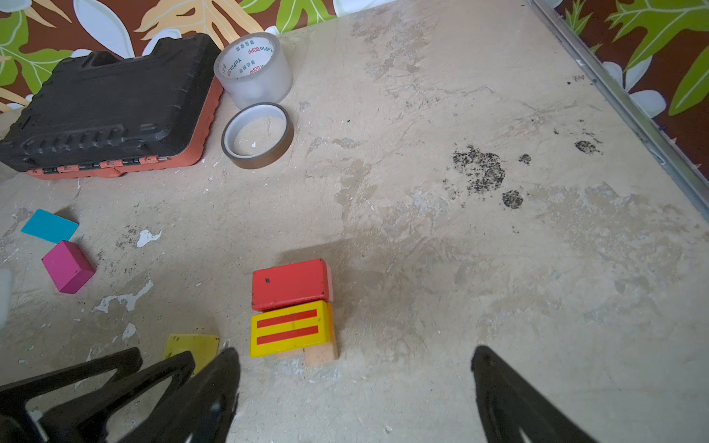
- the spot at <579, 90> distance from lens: 282 millimetres
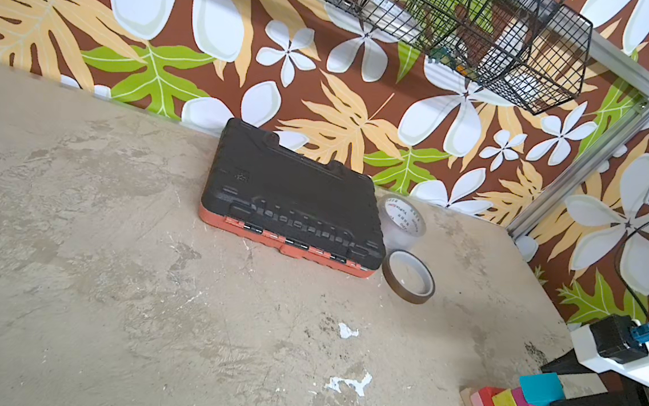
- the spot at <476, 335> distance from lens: 620 millimetres
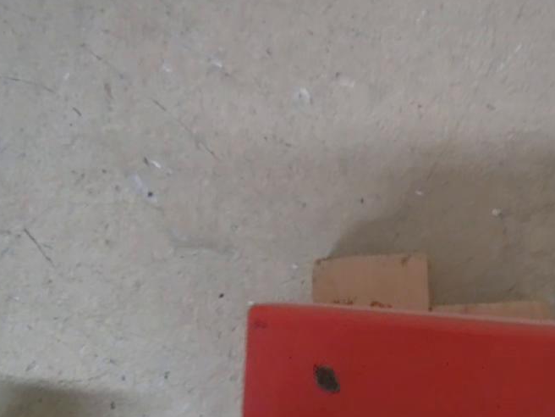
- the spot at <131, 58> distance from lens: 154 millimetres
